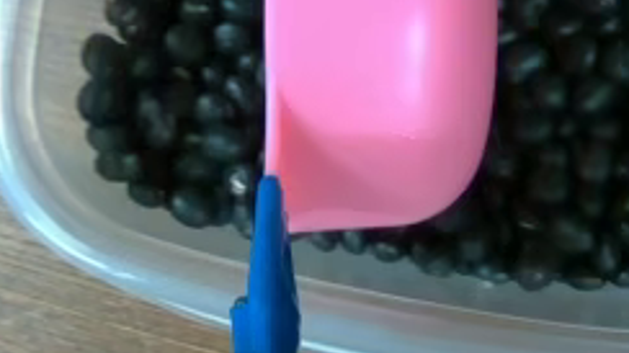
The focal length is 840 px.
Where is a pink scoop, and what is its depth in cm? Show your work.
Position in the image: (380, 32)
Edge pixels: (266, 20), (496, 20)
Apparent size = 496 - 266 = 230 px
Actual size ≈ 3.6 cm
Distance from the camera = focal length * actual size / apparent size = 840 * 3.6 / 230 = 13.1 cm
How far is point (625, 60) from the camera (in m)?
0.174
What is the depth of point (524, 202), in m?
0.177
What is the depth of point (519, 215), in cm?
17.7
